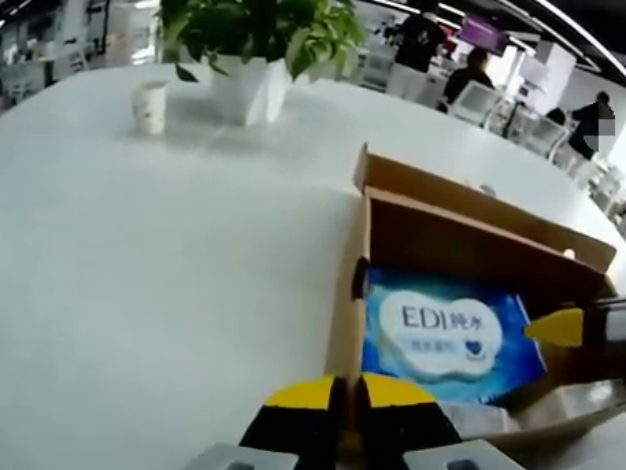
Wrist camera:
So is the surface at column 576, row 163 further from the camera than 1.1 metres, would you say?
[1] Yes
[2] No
[1] Yes

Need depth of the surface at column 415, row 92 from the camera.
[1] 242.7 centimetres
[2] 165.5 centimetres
[1] 242.7 centimetres

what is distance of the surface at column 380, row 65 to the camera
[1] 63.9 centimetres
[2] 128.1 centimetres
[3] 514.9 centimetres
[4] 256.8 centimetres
[4] 256.8 centimetres

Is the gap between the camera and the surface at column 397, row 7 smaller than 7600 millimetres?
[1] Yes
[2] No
[1] Yes

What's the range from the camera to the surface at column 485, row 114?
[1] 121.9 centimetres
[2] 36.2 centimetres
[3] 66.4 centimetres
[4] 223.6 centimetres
[4] 223.6 centimetres

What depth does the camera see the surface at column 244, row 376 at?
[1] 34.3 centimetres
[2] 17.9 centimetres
[2] 17.9 centimetres

